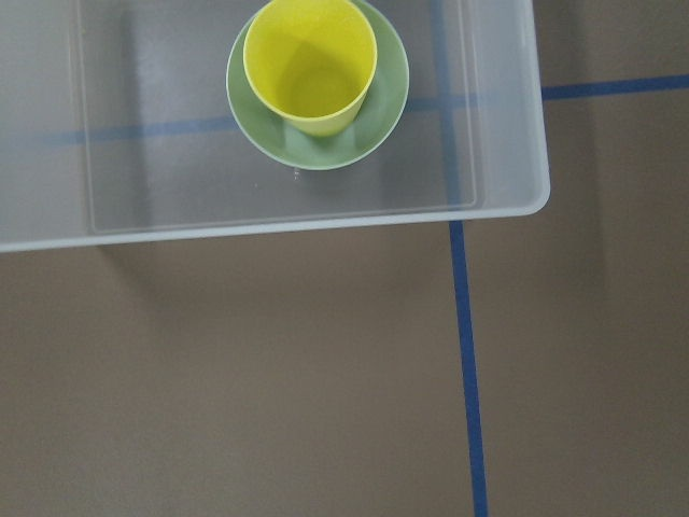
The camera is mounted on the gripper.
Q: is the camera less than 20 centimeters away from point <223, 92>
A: no
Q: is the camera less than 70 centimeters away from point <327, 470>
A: yes
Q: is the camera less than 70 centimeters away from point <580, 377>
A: yes
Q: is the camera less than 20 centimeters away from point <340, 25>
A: no
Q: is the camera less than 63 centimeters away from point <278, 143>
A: yes
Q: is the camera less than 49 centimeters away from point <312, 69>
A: yes
